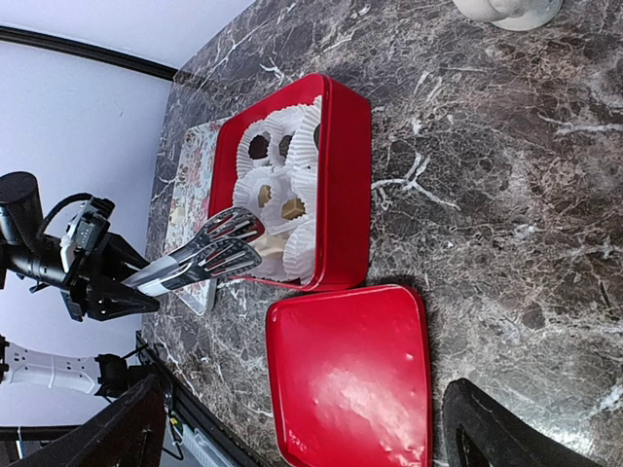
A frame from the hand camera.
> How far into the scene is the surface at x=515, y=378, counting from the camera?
17.2 centimeters
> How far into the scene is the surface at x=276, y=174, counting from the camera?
35.0 centimeters
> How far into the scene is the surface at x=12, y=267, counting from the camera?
28.2 centimeters
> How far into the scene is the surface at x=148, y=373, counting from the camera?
61.4 centimeters
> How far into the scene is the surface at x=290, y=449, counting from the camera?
31.5 centimeters
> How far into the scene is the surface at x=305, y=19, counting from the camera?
37.8 centimeters
